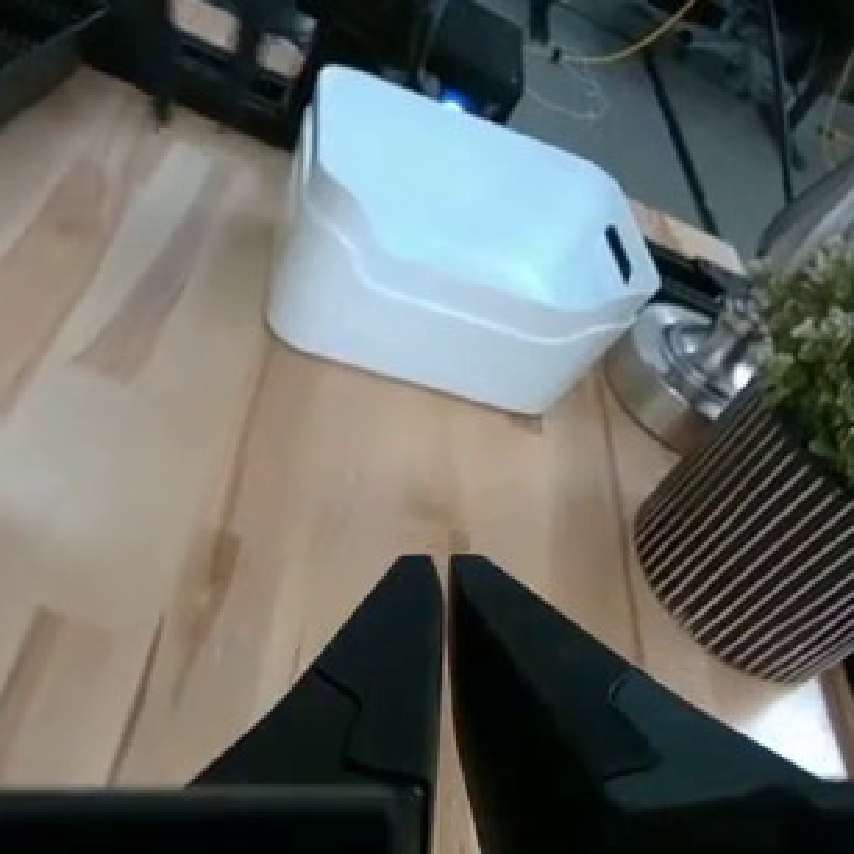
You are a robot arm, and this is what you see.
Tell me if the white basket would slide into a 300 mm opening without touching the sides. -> yep
